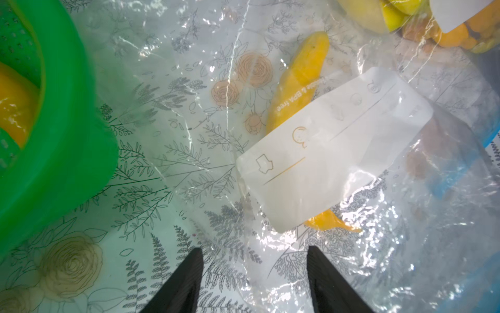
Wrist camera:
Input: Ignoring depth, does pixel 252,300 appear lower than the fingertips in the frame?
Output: yes
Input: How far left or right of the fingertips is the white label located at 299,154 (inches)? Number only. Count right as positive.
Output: +1.1
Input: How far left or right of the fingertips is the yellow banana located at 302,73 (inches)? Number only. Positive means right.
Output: +1.8
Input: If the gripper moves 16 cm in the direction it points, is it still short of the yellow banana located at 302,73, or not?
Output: no
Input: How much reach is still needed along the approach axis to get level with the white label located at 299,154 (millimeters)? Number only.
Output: 35
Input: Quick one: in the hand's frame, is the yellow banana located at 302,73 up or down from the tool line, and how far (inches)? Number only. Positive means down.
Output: -3.0
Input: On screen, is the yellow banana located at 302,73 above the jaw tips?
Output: yes
